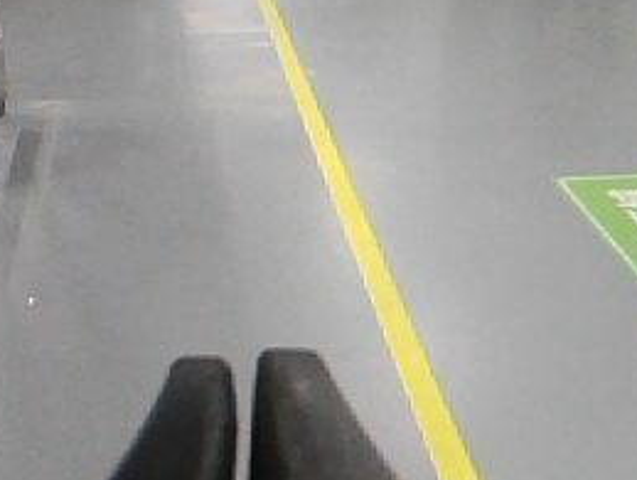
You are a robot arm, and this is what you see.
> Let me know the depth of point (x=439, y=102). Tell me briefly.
3.23 meters, roughly.
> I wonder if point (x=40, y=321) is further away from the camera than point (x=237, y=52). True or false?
false
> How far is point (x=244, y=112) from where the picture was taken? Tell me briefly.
Point (x=244, y=112) sits about 3.15 meters away.
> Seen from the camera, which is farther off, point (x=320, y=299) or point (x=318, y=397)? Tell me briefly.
It's point (x=320, y=299).
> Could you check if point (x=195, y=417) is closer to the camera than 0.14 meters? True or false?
true
